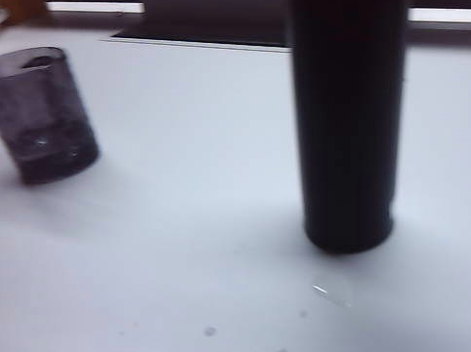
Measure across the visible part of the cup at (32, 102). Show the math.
True span ~ 12.2 cm
Endpoints: (14, 51), (60, 179)
Apparent span = sqrt((60 - 14)**2 + (179 - 51)**2) = 136 px
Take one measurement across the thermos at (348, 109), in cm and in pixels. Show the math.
True span ~ 5.8 cm
Endpoints: (296, 109), (401, 109)
Apparent span = 401 - 296 = 105 px
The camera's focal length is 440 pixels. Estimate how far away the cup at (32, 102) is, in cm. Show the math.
Distance = focal length * true span / apparent span = 440 * 12.2 / 136 = 39.5 cm
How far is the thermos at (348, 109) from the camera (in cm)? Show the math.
Distance = focal length * true span / apparent span = 440 * 5.8 / 105 = 24.3 cm
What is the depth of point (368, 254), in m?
0.293
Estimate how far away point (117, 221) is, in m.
0.345
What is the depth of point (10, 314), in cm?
27.8
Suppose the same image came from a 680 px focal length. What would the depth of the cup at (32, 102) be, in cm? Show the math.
Distance = focal length * true span / apparent span = 680 * 12.2 / 136 = 61.0 cm
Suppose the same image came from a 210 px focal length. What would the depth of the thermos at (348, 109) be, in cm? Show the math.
Distance = focal length * true span / apparent span = 210 * 5.8 / 105 = 11.6 cm
